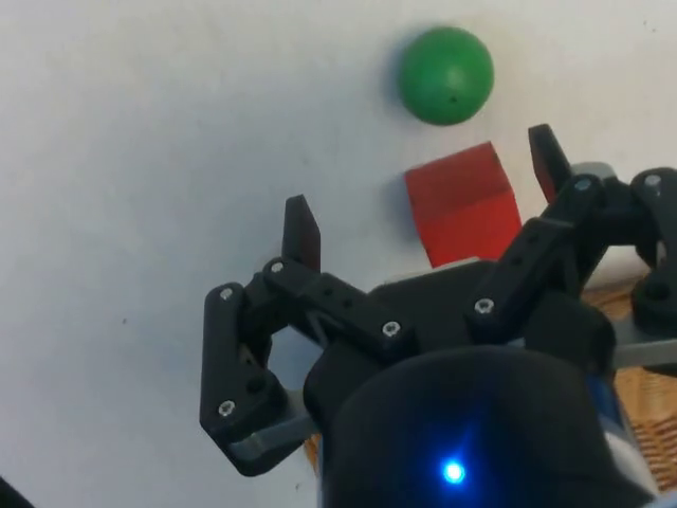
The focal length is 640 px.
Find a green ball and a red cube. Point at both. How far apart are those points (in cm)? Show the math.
Green ball: pixel (444, 75), depth: about 28.0 cm
Red cube: pixel (464, 212), depth: about 31.5 cm
Gap in the image plane: about 5.8 cm
Depth gap = 31.5 - 28.0 = 3.5 cm
Straight-line distance = sqrt(gap in the image plane^2 + depth gap^2) = sqrt(5.8^2 + 3.5^2) = 6.8 cm
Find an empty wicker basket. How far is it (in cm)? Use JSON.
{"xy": [646, 422], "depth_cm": 48.3}
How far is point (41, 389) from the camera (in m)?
0.460
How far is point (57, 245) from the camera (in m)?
0.380
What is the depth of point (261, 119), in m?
0.334
